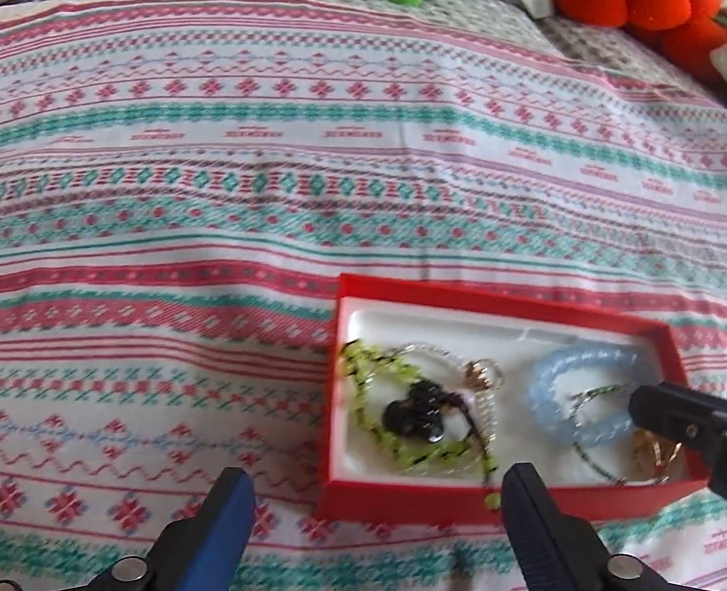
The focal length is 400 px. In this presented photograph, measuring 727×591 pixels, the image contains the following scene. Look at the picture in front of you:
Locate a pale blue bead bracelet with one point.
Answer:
(546, 396)

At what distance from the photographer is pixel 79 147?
29.8 cm

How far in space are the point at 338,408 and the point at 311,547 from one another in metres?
0.066

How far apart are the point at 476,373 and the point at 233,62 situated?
31.6 centimetres

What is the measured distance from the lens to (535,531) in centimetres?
8.2

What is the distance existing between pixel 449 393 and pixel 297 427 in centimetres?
7.5

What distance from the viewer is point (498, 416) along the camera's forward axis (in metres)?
0.200

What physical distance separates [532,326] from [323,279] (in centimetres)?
11.7

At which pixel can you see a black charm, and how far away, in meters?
[415,416], 0.176 meters

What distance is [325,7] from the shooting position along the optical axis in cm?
40.0

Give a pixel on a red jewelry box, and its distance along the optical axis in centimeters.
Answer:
[498, 303], 21.9 centimeters

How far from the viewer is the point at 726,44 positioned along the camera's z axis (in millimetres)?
557

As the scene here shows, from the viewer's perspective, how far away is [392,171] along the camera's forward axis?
315 mm

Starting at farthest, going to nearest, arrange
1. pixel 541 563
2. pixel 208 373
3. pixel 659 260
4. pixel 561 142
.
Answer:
1. pixel 561 142
2. pixel 659 260
3. pixel 208 373
4. pixel 541 563

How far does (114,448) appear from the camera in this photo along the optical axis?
180 mm

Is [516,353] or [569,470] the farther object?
[516,353]

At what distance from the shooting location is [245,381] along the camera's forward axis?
0.733ft

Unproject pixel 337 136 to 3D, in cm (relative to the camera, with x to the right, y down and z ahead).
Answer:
(-2.0, -11.8, 33.8)

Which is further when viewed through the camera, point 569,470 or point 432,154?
point 432,154

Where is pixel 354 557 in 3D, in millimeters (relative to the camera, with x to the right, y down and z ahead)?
(-5, 113, 183)

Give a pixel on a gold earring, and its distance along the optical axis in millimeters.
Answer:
(655,455), 178 millimeters
